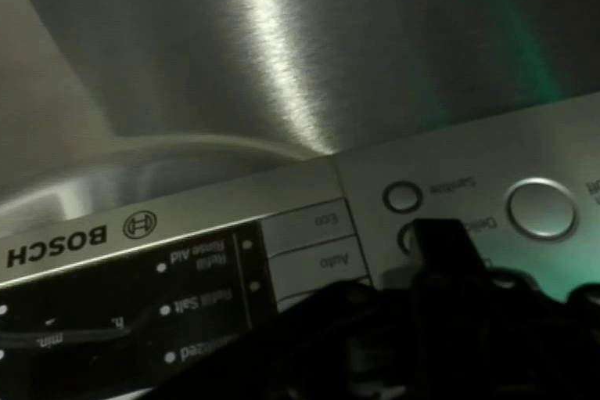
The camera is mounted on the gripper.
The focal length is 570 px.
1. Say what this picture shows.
It shows a close, upside-down view of a Bosch appliance's control panel with a dark gripper in front of it.
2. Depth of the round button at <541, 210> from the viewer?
7.2 in
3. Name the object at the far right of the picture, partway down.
A large round silver button
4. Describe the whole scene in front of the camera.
A brushed metal appliance with a Bosch logo is seen upside down, with a control panel of buttons and a dark display. A dark gripper reaches in from the bottom edge, covering part of the panel. The light is dim, with a greenish tint on the right.
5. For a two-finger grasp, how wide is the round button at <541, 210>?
0.9 in
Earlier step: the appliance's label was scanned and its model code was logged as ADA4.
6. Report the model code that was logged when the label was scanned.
The logged model code was ADA4.
